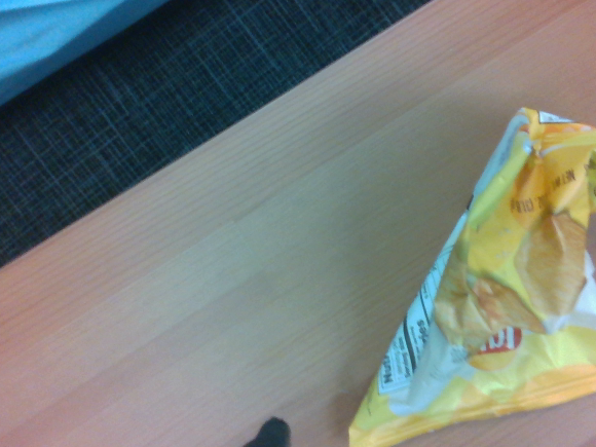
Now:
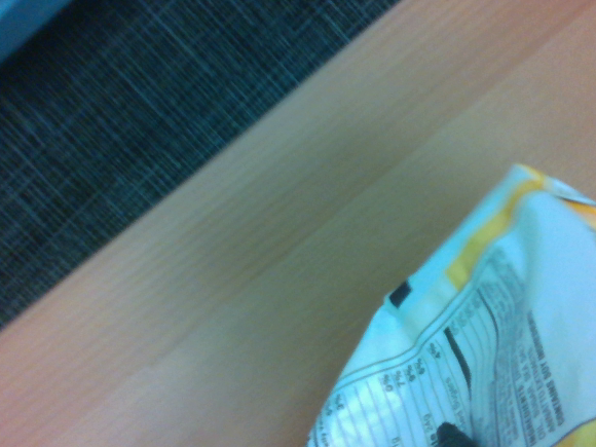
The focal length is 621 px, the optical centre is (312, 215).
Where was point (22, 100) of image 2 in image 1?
[116, 73]
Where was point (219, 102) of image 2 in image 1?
[281, 95]
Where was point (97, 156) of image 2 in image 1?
[171, 128]
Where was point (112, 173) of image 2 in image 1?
[182, 144]
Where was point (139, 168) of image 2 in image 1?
[205, 142]
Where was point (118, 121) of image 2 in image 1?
[193, 101]
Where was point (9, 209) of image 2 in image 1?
[89, 162]
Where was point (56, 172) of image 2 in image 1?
[134, 137]
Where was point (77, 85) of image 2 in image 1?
[163, 67]
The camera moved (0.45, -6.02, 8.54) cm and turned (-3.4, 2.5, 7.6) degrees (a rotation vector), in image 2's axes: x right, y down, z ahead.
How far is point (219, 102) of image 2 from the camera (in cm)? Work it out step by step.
Same point in image 1: (281, 95)
Lens distortion: small
Corrected for the turn = (281, 95) rotated by (3.4, -2.5, -7.6) degrees = (235, 63)
Shift in y = 63 - 102 = -39 px
Pixels from centre = 63 - 215 = -152 px
Depth = (focal length * move down - pixels from centre * move ahead) / shift = (621 * (-6.02) - (-152) * 8.54) / (-39) = (-3738.42 - (-1298.08)) / (-39) = -2440.34 / (-39) = 62.6 cm
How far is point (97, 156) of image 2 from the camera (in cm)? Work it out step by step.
Same point in image 1: (171, 128)
Lens distortion: small
Corrected for the turn = (171, 128) rotated by (3.4, -2.5, -7.6) degrees = (128, 111)
Shift in y = 111 - 156 = -45 px
Pixels from centre = 111 - 215 = -104 px
Depth = (focal length * move down - pixels from centre * move ahead) / shift = (621 * (-6.02) - (-104) * 8.54) / (-45) = (-3738.42 - (-888.16)) / (-45) = -2850.26 / (-45) = 63.3 cm
